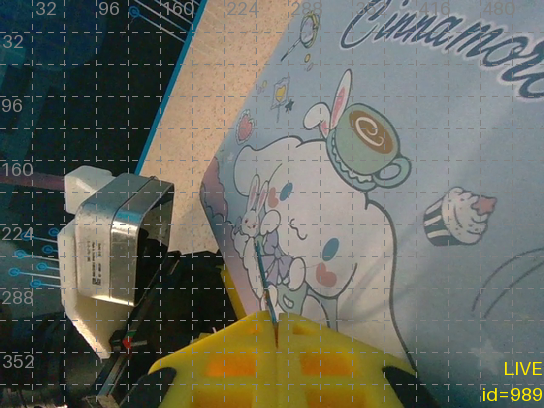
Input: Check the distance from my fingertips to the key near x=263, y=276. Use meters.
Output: ~0.037 meters.
